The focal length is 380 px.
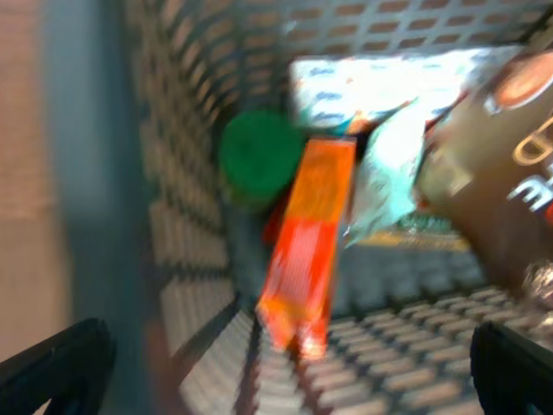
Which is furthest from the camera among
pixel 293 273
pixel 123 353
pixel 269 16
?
pixel 269 16

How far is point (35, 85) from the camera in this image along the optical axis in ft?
1.31

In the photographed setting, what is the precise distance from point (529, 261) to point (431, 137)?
0.13 meters

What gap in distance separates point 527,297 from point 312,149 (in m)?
0.16

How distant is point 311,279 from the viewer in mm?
213

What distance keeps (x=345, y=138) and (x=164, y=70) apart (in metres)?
0.18

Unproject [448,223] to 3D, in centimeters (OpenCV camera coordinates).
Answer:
(12.3, 1.1, 26.3)

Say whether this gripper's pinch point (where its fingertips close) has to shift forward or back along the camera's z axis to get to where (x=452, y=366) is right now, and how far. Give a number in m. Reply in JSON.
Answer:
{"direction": "forward", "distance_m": 0.081}

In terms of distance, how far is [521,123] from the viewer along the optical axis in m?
0.25

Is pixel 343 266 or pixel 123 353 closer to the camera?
pixel 123 353

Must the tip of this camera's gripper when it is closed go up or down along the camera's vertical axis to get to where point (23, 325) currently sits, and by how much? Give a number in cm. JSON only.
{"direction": "down", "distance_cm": 7.6}

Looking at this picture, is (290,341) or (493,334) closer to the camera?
(493,334)

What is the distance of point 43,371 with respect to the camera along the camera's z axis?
7.3 centimetres

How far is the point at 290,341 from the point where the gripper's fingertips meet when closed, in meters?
0.13

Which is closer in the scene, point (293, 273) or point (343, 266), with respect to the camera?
point (293, 273)

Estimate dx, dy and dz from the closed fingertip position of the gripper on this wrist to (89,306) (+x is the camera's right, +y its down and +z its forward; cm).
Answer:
(-5.4, -0.7, 0.8)

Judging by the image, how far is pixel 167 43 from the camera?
22.2 cm

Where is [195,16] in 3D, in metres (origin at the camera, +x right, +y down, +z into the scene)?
(-0.054, -0.128, 0.252)

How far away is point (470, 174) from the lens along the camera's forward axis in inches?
10.34

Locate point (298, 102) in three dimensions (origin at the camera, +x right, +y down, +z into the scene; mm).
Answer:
(19, -87, 310)

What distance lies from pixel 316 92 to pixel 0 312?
0.35 m

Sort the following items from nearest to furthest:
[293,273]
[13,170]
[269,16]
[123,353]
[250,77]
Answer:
[123,353]
[293,273]
[269,16]
[250,77]
[13,170]

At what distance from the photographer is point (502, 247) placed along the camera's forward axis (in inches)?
8.86

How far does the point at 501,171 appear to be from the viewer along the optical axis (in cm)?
24.7

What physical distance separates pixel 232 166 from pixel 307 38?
0.13 meters

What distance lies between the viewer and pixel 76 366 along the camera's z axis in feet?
0.27

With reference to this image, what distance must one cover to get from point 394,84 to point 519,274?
0.621ft
